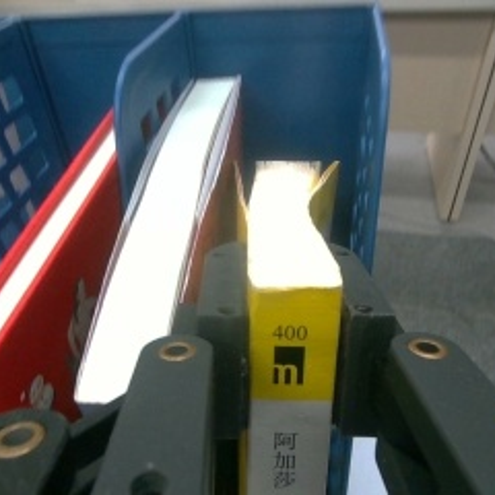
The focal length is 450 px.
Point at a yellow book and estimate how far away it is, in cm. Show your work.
Location: (306, 347)
Edges: (249, 327), (338, 328)
Apparent span = sqrt((338 - 249)**2 + (328 - 327)**2) = 89 px
Physical span ~ 1.5 cm
Depth = focal length * physical span / apparent span = 450 * 1.5 / 89 = 7.6 cm
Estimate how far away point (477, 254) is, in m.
1.43
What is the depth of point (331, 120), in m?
0.22
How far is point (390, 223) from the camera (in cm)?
157.5
